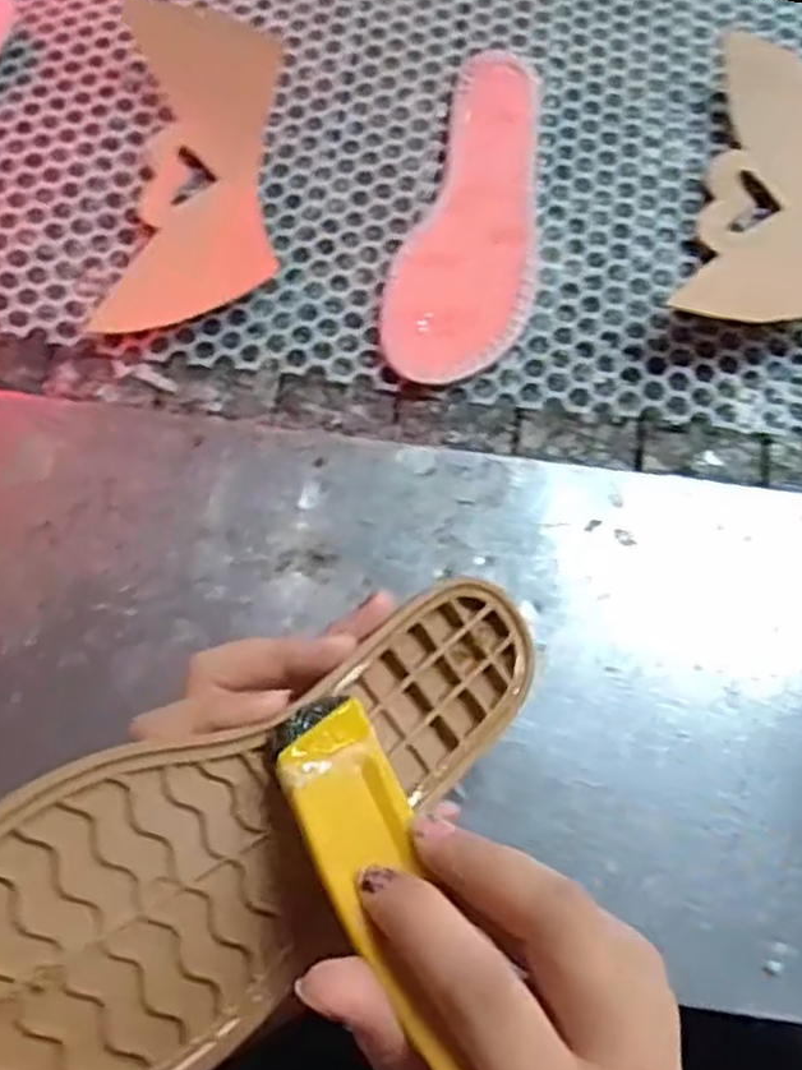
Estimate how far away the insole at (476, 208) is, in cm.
50.9
